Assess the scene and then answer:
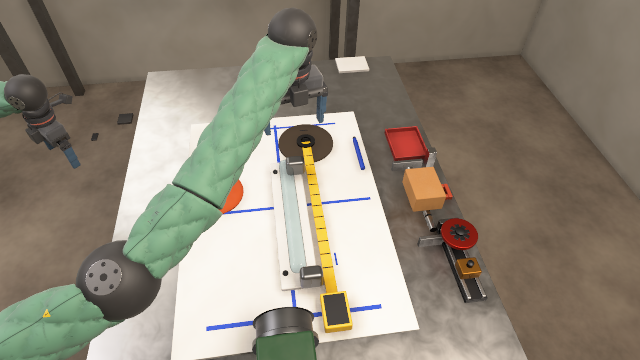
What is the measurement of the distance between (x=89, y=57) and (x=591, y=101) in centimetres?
324.3

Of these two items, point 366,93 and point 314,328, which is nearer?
point 314,328

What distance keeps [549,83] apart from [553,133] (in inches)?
20.04

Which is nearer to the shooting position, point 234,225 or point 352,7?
point 234,225

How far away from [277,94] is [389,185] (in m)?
0.752

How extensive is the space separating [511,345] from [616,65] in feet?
7.022

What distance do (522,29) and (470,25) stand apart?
0.424 metres

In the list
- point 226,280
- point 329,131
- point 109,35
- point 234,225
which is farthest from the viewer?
point 109,35

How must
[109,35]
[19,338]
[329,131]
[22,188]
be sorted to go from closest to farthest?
[19,338], [329,131], [22,188], [109,35]

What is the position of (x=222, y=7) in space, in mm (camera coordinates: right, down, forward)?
(-623, -1102, 2760)

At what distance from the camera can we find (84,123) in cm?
275.5

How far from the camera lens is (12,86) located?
101.0cm

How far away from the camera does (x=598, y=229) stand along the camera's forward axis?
2.254 m

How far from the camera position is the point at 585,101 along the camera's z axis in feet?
8.947

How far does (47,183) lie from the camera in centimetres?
241.3

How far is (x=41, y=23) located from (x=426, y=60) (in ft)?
8.394

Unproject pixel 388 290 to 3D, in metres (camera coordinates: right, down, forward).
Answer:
(0.180, 0.290, 1.135)

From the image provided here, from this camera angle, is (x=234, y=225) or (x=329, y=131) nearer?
(x=234, y=225)

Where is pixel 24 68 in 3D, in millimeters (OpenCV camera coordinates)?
(-1537, -580, 2248)

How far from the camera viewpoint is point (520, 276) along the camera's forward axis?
206.3 cm

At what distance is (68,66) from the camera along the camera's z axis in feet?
9.098

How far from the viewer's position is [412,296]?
44.83 inches

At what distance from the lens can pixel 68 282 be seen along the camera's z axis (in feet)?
6.591
